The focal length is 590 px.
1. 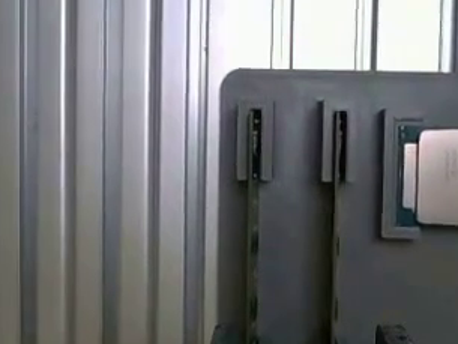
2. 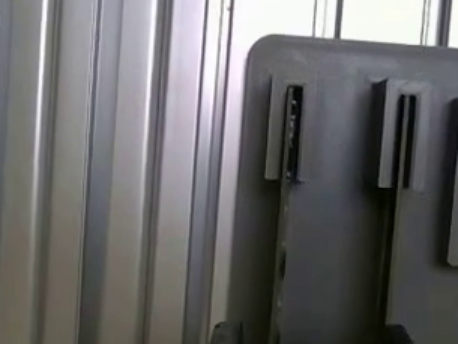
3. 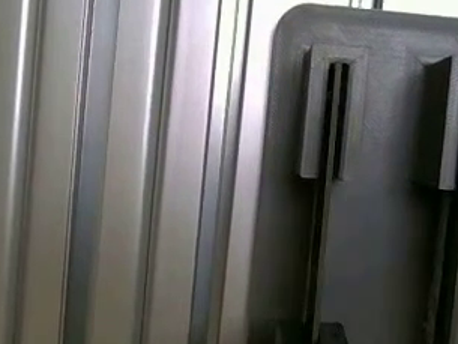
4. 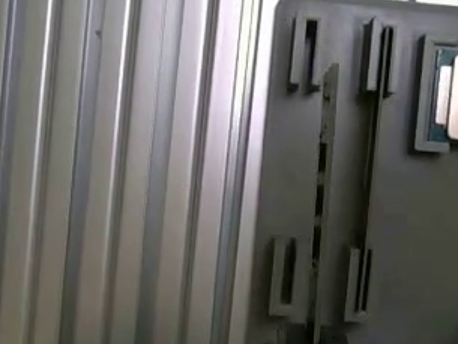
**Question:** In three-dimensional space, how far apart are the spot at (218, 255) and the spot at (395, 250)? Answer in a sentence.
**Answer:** Between the spot at (218, 255) and the spot at (395, 250), the distance is 91 millimetres.

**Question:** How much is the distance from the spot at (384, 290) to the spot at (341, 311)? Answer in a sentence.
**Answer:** The spot at (384, 290) and the spot at (341, 311) sit about 25 millimetres from each other.

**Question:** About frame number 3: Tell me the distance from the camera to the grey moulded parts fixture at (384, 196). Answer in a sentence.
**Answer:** The range from the camera to the grey moulded parts fixture at (384, 196) is 173 millimetres.

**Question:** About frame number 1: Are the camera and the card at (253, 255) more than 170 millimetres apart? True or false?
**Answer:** true

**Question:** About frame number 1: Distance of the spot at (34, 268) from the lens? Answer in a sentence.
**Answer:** From the lens, the spot at (34, 268) is about 288 millimetres away.

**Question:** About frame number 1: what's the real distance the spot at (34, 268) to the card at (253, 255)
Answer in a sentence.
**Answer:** The vector from the spot at (34, 268) to the card at (253, 255) has a length of 106 millimetres.

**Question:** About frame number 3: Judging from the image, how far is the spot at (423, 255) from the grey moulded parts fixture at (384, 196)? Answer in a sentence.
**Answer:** The spot at (423, 255) and the grey moulded parts fixture at (384, 196) sit about 22 millimetres from each other.

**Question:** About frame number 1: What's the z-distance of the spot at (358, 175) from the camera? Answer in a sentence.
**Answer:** The spot at (358, 175) has a depth from the camera of 268 millimetres.

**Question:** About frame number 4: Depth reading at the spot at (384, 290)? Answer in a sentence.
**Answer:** The z-distance from the camera to the spot at (384, 290) is 297 millimetres.

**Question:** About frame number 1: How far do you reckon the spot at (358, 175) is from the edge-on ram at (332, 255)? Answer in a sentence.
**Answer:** The actual distance between the spot at (358, 175) and the edge-on ram at (332, 255) is close to 39 millimetres.

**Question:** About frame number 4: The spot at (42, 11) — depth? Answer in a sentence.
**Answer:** The depth of the spot at (42, 11) is 308 millimetres.

